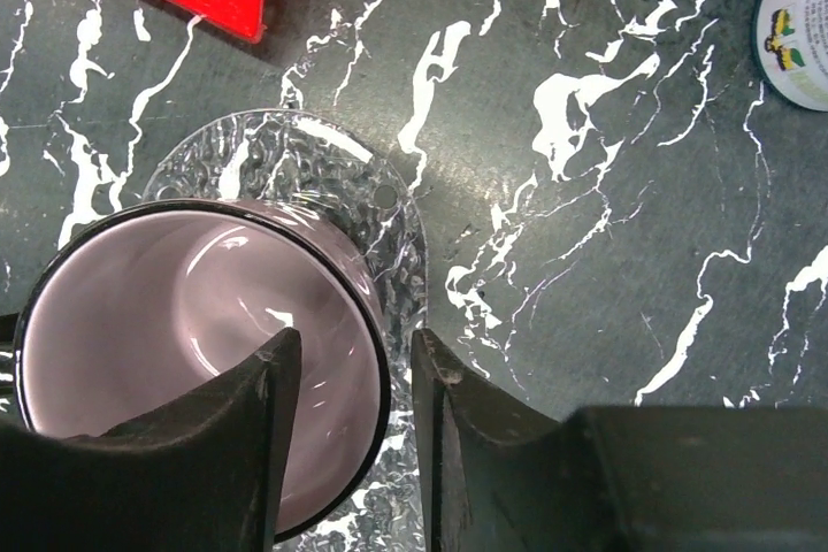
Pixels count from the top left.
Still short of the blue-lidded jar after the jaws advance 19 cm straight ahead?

No

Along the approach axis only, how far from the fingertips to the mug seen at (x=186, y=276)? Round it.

Roughly 4 cm

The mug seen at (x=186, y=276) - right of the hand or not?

No

